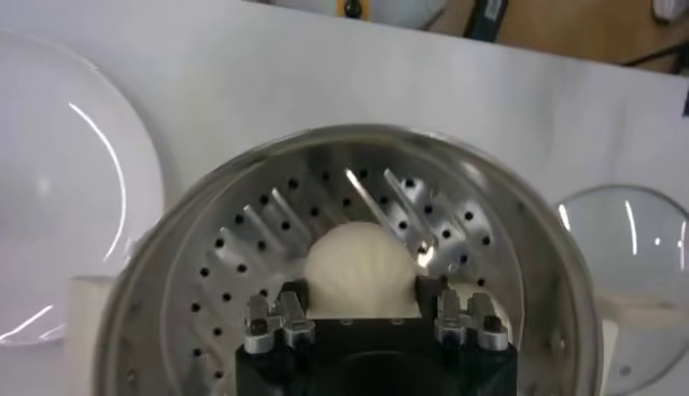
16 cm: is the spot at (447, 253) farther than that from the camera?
yes
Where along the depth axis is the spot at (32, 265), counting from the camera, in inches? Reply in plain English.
The spot at (32, 265) is at a depth of 14.9 in.
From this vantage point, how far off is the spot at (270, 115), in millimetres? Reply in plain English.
The estimated depth of the spot at (270, 115) from the camera is 389 mm.
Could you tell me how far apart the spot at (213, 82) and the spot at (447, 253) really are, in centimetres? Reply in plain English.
distance from the spot at (213, 82) to the spot at (447, 253) is roughly 29.7 cm
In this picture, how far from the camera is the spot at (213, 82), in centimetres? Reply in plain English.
The spot at (213, 82) appears at a camera distance of 37.8 cm.
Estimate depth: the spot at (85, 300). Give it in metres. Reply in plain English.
Along the camera's viewing axis, the spot at (85, 300) is 0.201 m out.
